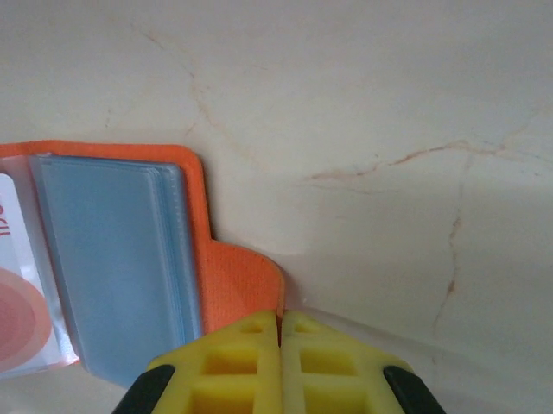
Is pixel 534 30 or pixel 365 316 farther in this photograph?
pixel 365 316

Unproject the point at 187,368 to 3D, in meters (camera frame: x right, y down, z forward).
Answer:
(-0.016, 0.030, 0.063)

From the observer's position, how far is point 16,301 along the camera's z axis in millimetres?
130

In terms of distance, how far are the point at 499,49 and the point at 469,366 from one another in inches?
3.02

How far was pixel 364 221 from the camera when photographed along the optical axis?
8.8 centimetres

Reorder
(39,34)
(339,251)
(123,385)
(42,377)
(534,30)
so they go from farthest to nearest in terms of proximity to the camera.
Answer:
(42,377) → (123,385) → (39,34) → (339,251) → (534,30)

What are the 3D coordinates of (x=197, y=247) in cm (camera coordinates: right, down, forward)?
(-2.5, 1.3, 10.8)

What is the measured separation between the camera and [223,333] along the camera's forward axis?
77 millimetres

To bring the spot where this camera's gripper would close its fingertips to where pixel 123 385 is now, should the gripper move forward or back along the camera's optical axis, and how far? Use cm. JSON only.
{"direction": "forward", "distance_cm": 4.2}

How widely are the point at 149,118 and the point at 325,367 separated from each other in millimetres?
88

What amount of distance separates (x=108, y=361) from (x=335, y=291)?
0.100m

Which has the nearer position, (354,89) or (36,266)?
(354,89)

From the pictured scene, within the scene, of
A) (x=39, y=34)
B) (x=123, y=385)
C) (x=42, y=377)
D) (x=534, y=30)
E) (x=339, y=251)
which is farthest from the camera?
(x=42, y=377)

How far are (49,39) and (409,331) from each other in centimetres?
14.8

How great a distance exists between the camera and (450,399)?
9.3cm

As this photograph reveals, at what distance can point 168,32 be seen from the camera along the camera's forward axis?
0.095 meters

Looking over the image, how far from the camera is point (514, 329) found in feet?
0.265

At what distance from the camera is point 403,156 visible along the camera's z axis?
0.080m

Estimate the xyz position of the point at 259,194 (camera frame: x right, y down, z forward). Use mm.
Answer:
(-4, -4, 99)

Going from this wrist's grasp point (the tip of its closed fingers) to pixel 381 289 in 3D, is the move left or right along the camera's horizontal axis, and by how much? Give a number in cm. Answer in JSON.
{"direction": "right", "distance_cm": 2.8}

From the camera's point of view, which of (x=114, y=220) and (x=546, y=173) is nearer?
(x=546, y=173)

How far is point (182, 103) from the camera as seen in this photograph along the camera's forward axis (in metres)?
0.100

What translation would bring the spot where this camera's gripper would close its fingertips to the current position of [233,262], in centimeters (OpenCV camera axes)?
(-1.4, -1.6, 1.2)

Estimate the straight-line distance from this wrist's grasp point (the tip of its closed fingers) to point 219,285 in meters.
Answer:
0.026

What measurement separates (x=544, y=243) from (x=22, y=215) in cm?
16.1

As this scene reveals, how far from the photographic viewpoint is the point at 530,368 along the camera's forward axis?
0.082 metres

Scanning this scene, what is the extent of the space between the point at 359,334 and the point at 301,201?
0.043 m
